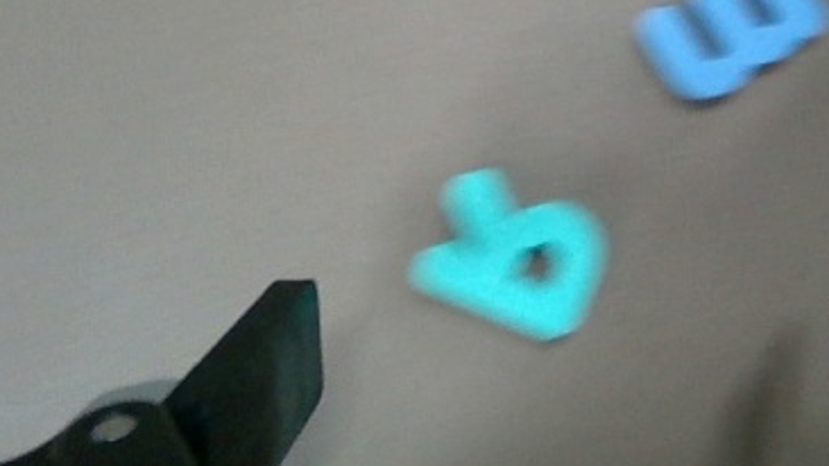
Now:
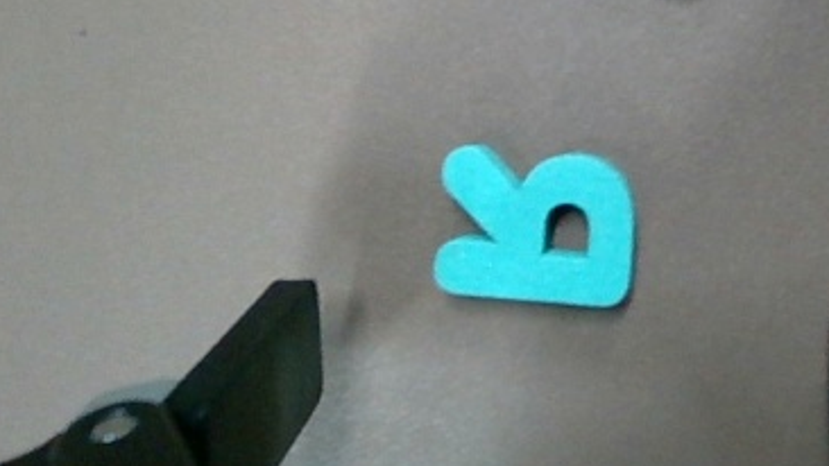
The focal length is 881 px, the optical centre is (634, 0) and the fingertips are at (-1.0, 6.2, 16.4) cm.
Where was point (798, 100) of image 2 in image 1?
[780, 192]
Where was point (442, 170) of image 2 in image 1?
[439, 191]
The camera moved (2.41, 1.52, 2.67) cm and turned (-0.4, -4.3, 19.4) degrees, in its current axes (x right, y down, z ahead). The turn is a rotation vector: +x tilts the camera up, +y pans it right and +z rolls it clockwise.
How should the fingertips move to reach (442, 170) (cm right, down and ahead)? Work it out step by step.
Match in image 1: (439, 191)
Lens distortion: small
Without the rotation = (439, 191) rotated by (0.4, 4.3, -19.4) degrees = (579, 225)
Parallax in x = 579 - 442 = 137 px
Pixels from centre = 579 - 634 = -55 px
Depth = (focal length * move right - pixels from centre * move ahead) / parallax = (881 * 2.41 - (-55) * 2.67) / 137 = (2123.21 - (-146.85)) / 137 = 2270.06 / 137 = 16.6 cm
Right of the camera = (x - centre x) * depth / focal length = (442 - 634) * 16.6 / 881 = -3.6 cm
Down from the camera = (y - centre y) * depth / focal length = (170 - 0) * 16.6 / 881 = 3.2 cm
Offset = (right, down, depth) - fingertips = (-3.6, 3.2, 16.6) - (-1.0, 6.2, 16.4) = (-2.6, -3.0, 0.2) cm
Between the fingers? no
